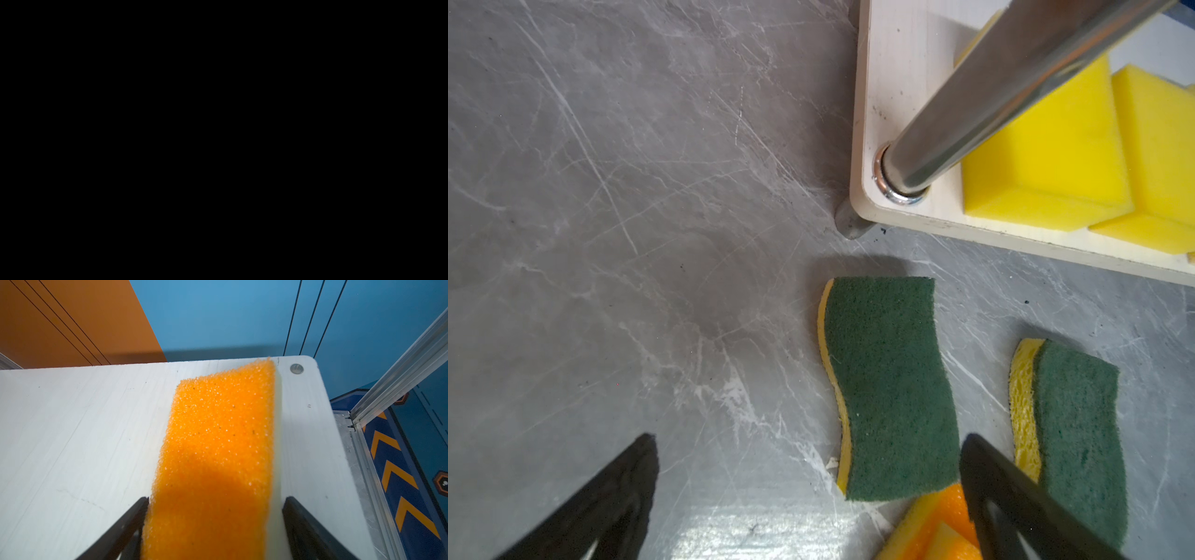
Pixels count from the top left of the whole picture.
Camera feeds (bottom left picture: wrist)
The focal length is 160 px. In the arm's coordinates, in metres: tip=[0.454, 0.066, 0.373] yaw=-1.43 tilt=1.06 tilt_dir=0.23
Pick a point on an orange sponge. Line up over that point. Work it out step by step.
Orange sponge: at (218, 438)
Going straight down, the gripper lands at: (219, 507)
Offset right in the image: about 0.005 m
Offset up in the image: about 0.028 m
Image right, in the arm's axes = (cos(yaw), sin(yaw)) = (cos(-1.43), sin(-1.43)) = (0.140, -0.990)
Image up, in the arm's axes = (-sin(yaw), cos(yaw)) = (0.990, 0.140)
Move = offset right * image right + offset up * image up = 0.005 * (0.140, -0.990) + 0.028 * (0.990, 0.140) = (0.028, -0.001) m
New position = tip + move = (0.454, 0.066) + (0.028, -0.001) = (0.482, 0.065) m
Distance to move = sqrt(0.028^2 + (-0.001)^2) = 0.028 m
Lined up to begin with (within 0.02 m)? 0.028 >= 0.02, so no
